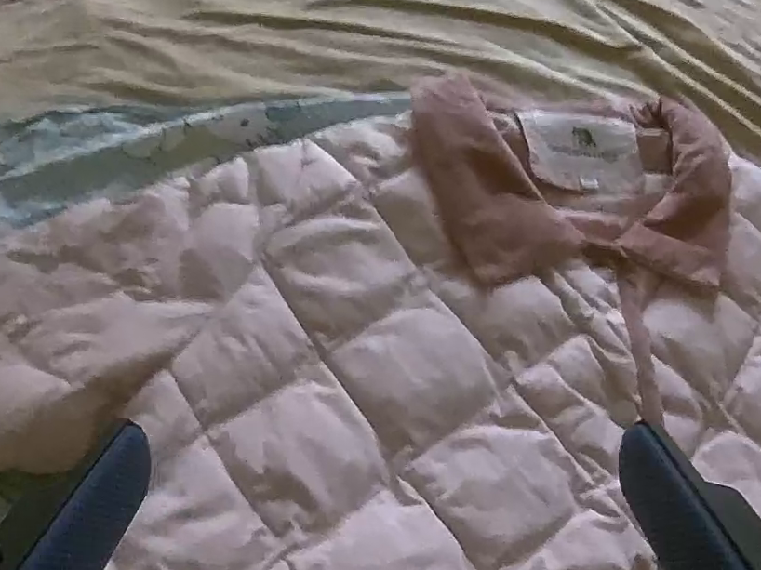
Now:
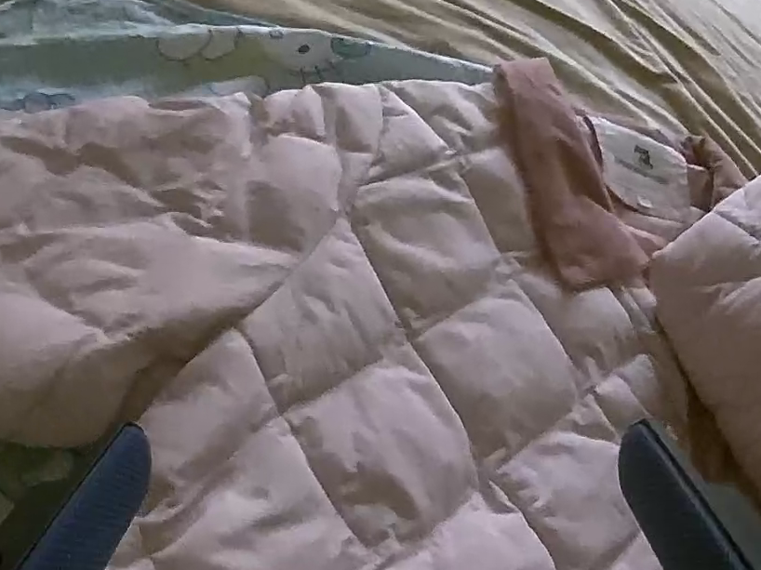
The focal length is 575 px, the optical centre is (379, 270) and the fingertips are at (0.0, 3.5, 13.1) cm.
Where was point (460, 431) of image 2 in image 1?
[368, 433]
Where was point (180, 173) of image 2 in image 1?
[128, 255]
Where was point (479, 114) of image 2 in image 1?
[391, 142]
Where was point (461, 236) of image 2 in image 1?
[372, 259]
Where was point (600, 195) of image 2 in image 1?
[524, 188]
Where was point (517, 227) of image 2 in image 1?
[430, 238]
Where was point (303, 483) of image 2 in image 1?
[218, 484]
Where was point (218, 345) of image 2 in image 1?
[151, 383]
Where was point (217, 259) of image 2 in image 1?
[153, 318]
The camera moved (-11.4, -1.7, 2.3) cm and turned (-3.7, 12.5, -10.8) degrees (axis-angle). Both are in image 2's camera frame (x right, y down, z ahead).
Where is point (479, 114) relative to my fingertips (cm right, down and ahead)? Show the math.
In image 1: (391, 142)
Lens distortion: small
Without the rotation = (391, 142) rotated by (3.7, -12.5, 10.8) degrees = (292, 93)
Disparity in x = 292 - 479 = -187 px
Pixels from centre = 292 - 379 = -87 px
Depth = (focal length × move right - pixels from centre × move ahead) / disparity = (575 × (-11.4) - (-87) × 2.3) / (-187) = (-6555 - (-200.1)) / (-187) = -6354.9 / (-187) = 34.0 cm
Right of the camera ≈ 6.1 cm
Down from the camera ≈ -9.6 cm
Offset = (right, down, depth) - fingertips = (6.1, -9.6, 34.0) - (0.0, 3.5, 13.1) = (6.1, -13.1, 20.9) cm
Would the fingertips close on that exact spot? no
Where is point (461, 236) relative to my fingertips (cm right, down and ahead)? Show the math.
In image 1: (372, 259)
Lens distortion: small
Without the rotation = (372, 259) rotated by (3.7, -12.5, 10.8) degrees = (251, 208)
Disparity in x = 251 - 461 = -210 px
Pixels from centre = 251 - 379 = -128 px
Depth = (focal length × move right - pixels from centre × move ahead) / disparity = (575 × (-11.4) - (-128) × 2.3) / (-210) = (-6555 - (-294.4)) / (-210) = -6260.6 / (-210) = 29.8 cm
Right of the camera = (x - centre x) × depth / focal length = (461 - 379) × 29.8 / 575 = 4.2 cm
Down from the camera = (y - centre y) × depth / focal length = (236 - 270) × 29.8 / 575 = -1.8 cm
Offset = (right, down, depth) - fingertips = (4.2, -1.8, 29.8) - (0.0, 3.5, 13.1) = (4.2, -5.3, 16.7) cm
Would the fingertips close on that exact spot? no
